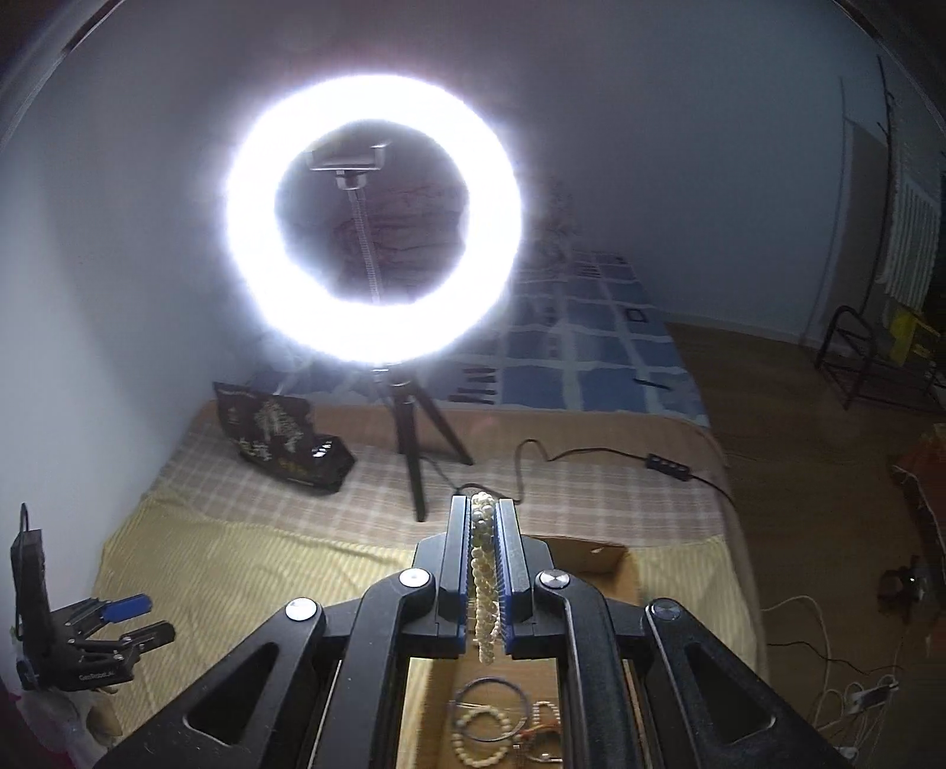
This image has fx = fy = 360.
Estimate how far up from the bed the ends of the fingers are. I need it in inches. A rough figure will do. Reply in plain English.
The tips are 11 inches up.

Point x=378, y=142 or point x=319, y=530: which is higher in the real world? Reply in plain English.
Point x=378, y=142 is higher.

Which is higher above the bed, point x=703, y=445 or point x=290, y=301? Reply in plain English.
Point x=290, y=301 is higher.

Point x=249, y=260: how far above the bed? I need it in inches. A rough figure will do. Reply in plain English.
Its height is 13 inches.

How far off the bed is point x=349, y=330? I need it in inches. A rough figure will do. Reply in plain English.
It's 9 inches up.

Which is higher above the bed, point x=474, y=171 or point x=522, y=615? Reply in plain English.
It's point x=474, y=171.

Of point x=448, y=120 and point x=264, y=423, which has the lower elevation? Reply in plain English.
Point x=264, y=423 is lower.

